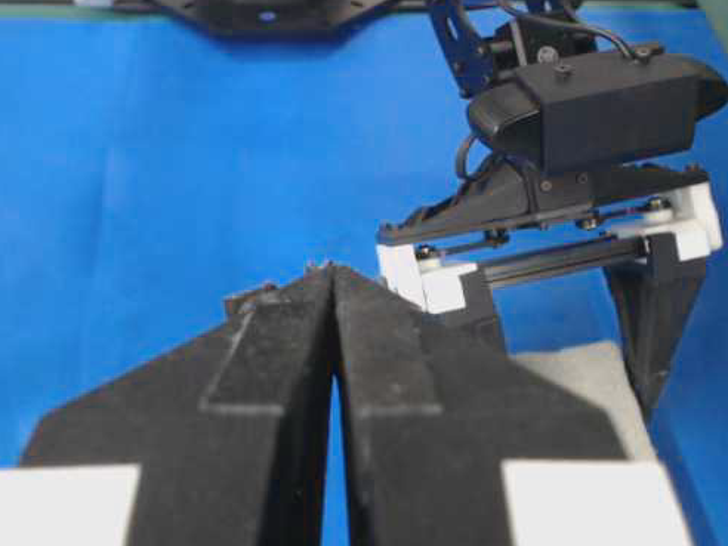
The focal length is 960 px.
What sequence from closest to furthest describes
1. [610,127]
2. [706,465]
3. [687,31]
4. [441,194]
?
[610,127]
[706,465]
[441,194]
[687,31]

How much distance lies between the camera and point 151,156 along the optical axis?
61.7 cm

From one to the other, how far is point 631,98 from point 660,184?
0.221 feet

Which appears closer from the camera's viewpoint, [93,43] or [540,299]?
[540,299]

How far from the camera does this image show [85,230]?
1.843 ft

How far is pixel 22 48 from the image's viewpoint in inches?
28.04

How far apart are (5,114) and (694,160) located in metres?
0.462

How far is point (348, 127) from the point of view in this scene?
2.130 ft

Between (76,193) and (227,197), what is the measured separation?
3.66 inches

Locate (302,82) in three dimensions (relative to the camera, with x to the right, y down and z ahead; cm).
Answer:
(-4.4, -13.7, 68.9)

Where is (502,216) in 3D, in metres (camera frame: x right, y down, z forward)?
(0.056, -0.023, 0.388)

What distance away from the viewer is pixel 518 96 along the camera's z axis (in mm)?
356

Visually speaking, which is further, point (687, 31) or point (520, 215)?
point (687, 31)

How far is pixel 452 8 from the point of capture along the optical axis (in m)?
0.417

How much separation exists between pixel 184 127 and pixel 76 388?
23.1cm

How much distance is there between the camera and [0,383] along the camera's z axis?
473 mm

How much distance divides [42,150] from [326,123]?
0.187 meters

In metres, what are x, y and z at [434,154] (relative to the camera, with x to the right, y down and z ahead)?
(0.046, -0.077, 0.629)

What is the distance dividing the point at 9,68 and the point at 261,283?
29.8cm

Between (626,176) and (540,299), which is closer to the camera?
(626,176)

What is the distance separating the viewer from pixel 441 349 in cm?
10.2

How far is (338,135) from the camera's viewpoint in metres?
0.641

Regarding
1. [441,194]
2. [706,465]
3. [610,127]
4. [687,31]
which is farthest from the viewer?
[687,31]
